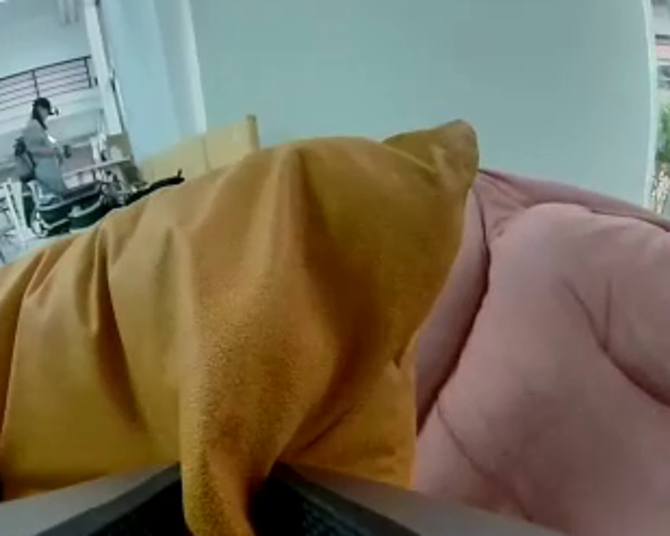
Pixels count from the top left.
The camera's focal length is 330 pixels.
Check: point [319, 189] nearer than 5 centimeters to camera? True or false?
False.

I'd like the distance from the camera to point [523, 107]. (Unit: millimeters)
Approximately 579 millimeters.

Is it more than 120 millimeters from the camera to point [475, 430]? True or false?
True.

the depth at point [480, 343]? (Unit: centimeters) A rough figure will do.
Approximately 27 centimeters.

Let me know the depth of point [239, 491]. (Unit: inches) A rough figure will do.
Approximately 3 inches.

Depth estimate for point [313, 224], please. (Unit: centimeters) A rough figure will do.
Approximately 11 centimeters.

